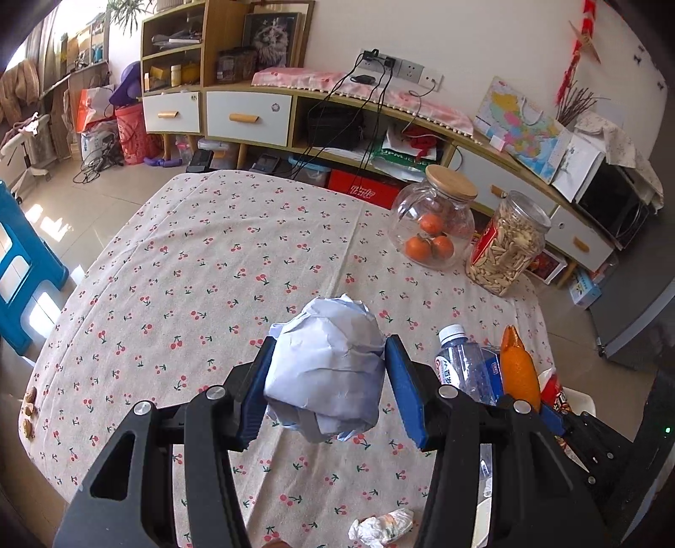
Q1. Estimate the real-world distance between the spot at pixel (469, 96) and the spot at pixel (251, 314).
A1. 111.2 cm

Q2. Tell me the distance from the viewpoint to the spot at pixel (516, 205).
A2. 28.4 cm

Q3. What depth does the camera see the spot at pixel (469, 96) at?
A3. 74.7 cm

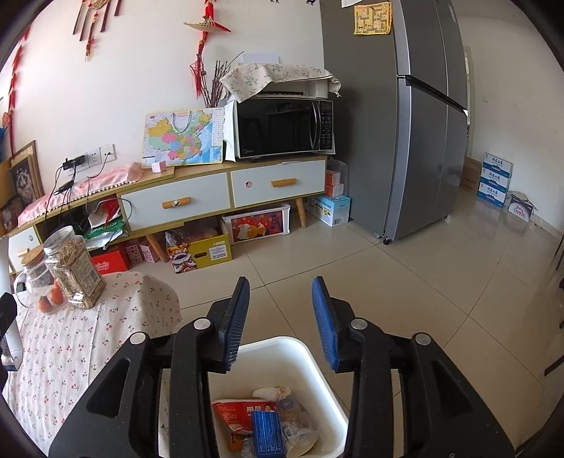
Q4. Estimate the real-world distance between the spot at pixel (342, 161) and the spot at pixel (254, 354).
A4. 110.4 cm

Q5. Tell me the distance from the viewpoint to the spot at pixel (254, 354).
A5. 32.1 cm

Q6. What depth does the camera see the spot at pixel (342, 161) at?
A6. 116.3 cm

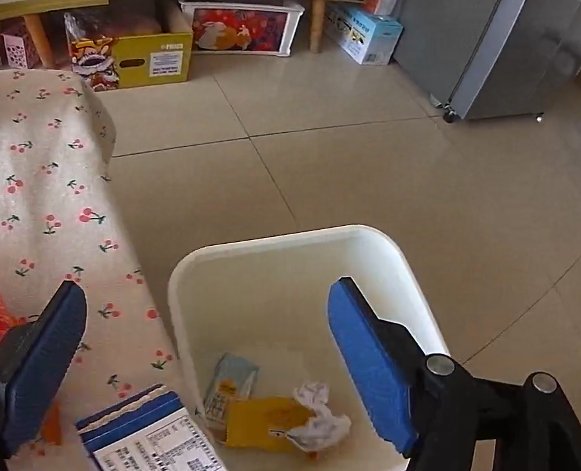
Q7. Estimate the real-world distance between the spot at pixel (371, 350) and the spot at pixel (369, 235).
A7. 29.9 cm

Q8. Tell me the distance from the viewpoint to the spot at pixel (92, 461).
A8. 16.8 cm

Q9. What depth does the camera see the spot at pixel (78, 155) at?
A9. 27.9 cm

